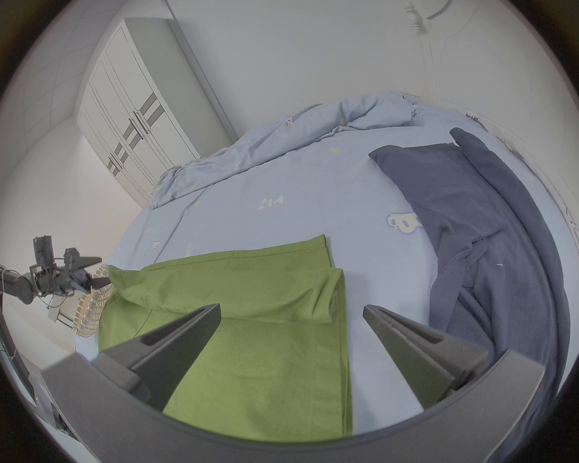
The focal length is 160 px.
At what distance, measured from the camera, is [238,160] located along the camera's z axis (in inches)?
19.28

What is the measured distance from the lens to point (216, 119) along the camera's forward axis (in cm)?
118.6

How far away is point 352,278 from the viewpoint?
0.150 m

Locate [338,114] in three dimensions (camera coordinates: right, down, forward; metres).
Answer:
(0.161, -0.381, 0.416)

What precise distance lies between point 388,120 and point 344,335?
21.14 inches

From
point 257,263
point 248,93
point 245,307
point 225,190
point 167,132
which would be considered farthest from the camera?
point 248,93

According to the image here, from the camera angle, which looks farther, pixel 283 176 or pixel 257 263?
pixel 283 176

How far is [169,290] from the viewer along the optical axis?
0.691 feet

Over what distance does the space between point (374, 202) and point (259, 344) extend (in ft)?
0.744

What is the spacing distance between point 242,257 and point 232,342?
0.115 metres

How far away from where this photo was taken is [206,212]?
1.226 feet

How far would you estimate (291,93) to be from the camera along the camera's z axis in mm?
1014

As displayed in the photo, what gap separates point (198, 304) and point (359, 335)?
0.186m

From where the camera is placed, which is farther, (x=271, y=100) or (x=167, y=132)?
(x=271, y=100)

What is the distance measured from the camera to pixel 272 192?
1.045 ft

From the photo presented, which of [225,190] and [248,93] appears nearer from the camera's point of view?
[225,190]

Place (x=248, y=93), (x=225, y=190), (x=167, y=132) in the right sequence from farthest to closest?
(x=248, y=93) > (x=167, y=132) > (x=225, y=190)

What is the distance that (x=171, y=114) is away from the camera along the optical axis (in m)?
0.769

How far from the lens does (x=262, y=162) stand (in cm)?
47.3

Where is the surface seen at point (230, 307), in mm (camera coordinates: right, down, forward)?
(-64, 82, 155)

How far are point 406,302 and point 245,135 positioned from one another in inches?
31.29

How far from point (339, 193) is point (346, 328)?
0.642 feet

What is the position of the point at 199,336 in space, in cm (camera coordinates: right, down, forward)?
(-4.6, 5.3, 6.3)
